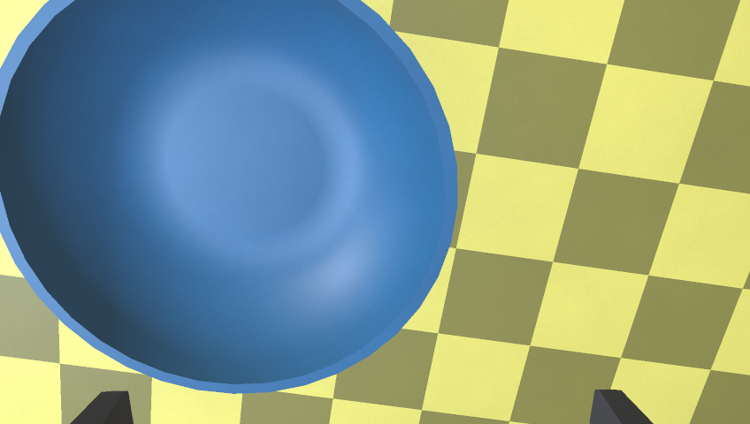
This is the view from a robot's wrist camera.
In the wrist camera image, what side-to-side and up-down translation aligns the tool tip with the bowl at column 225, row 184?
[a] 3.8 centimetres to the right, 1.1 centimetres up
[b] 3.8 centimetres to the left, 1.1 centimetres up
b
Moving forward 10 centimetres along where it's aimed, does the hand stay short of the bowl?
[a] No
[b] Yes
a
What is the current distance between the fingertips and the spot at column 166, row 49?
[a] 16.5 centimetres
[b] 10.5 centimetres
b
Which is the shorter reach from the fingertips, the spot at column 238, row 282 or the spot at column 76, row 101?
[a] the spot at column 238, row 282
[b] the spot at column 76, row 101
a
